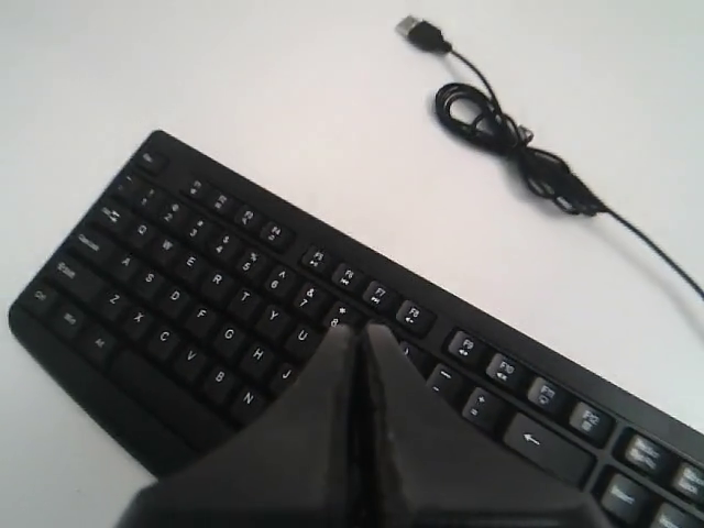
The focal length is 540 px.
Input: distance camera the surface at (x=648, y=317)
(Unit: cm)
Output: about 26 centimetres
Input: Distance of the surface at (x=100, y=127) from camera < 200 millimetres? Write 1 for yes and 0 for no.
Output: 0
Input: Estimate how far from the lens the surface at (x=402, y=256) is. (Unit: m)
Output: about 0.29 metres
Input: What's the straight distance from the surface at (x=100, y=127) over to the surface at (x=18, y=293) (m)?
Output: about 0.12 metres
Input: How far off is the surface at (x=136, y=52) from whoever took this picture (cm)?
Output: about 38 centimetres
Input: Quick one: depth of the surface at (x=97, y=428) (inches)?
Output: about 11 inches
